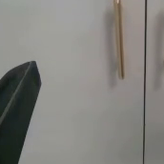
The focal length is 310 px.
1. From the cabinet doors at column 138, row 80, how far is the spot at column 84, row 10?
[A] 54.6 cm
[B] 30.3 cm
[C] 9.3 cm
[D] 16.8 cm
[D]
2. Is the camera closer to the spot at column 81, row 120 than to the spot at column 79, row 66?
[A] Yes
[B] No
[B]
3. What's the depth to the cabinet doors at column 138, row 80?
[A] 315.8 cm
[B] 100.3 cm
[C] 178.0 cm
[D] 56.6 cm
[D]
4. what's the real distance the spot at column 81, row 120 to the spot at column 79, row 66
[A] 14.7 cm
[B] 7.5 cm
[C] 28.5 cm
[A]
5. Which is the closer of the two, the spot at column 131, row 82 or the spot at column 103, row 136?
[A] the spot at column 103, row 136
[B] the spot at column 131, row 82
[B]
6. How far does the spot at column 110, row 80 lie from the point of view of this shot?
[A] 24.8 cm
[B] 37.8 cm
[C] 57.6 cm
[C]
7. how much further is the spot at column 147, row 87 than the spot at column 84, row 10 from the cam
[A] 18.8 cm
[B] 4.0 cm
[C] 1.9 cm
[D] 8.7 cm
[D]
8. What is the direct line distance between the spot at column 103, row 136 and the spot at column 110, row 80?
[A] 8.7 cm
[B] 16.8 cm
[B]
